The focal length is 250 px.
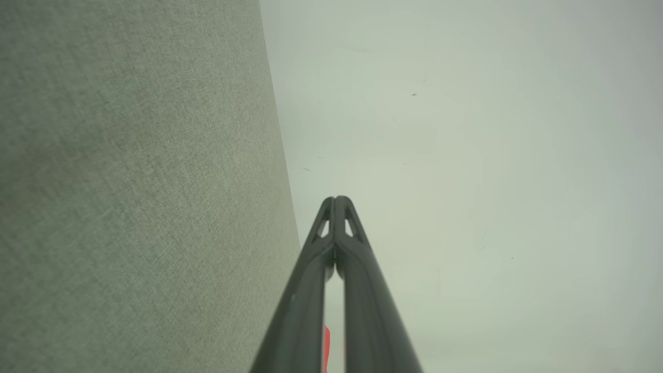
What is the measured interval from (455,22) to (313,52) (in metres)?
0.262

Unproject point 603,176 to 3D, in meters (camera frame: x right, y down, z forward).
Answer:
(0.600, -0.041, 0.523)

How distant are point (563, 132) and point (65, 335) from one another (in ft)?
2.446

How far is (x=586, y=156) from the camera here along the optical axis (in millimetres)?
508

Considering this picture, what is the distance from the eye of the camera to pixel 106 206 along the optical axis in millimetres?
140

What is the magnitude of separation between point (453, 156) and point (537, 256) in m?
0.376

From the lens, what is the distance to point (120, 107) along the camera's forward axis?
0.459 ft

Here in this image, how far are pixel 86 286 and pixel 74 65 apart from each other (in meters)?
0.116

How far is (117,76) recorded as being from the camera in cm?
13.7

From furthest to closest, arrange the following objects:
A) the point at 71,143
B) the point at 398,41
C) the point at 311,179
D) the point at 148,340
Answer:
the point at 311,179, the point at 398,41, the point at 148,340, the point at 71,143

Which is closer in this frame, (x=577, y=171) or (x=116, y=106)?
(x=116, y=106)

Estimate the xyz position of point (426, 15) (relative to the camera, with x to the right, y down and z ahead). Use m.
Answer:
(0.170, -0.323, 0.439)

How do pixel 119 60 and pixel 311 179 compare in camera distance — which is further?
pixel 311 179

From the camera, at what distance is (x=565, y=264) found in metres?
0.636

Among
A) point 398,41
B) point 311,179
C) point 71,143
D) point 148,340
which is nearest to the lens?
point 71,143

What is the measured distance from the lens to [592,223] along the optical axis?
0.576 meters

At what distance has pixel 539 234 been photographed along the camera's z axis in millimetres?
604

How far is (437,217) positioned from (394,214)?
104 millimetres

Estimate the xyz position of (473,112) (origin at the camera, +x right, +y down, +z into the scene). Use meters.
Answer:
(0.285, -0.169, 0.499)

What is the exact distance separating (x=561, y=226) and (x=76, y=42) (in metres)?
0.848

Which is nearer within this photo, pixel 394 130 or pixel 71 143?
pixel 71 143

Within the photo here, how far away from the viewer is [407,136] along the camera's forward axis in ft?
1.749

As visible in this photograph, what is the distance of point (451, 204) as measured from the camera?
58.7 cm
